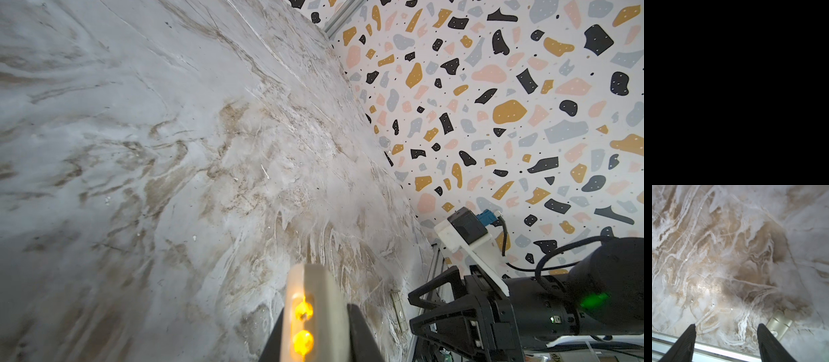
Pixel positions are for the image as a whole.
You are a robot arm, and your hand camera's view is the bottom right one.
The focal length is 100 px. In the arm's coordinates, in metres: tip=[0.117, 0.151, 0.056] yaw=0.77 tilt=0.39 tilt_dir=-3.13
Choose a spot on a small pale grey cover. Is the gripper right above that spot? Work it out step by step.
Small pale grey cover: pixel (779, 325)
Spot straight below the gripper: (735, 304)
Gap right in the picture ≈ 0.058 m
Gap up in the picture ≈ -0.019 m
Picture right, in the arm's axes = (cos(yaw), sin(yaw)) = (cos(0.77), sin(0.77)) = (0.718, 0.696)
Picture up, in the arm's axes = (-sin(yaw), cos(yaw)) = (-0.696, 0.718)
Move = gap right · picture right + gap up · picture up = 0.058 · (0.718, 0.696) + (-0.019) · (-0.696, 0.718) = (0.055, 0.027) m
New position = tip + move = (0.117, 0.151) + (0.055, 0.027) = (0.172, 0.178) m
Distance to move = √(0.055² + 0.027²) = 0.061 m
Lined up (within 0.02 m)? 0.061 ≥ 0.02, so no
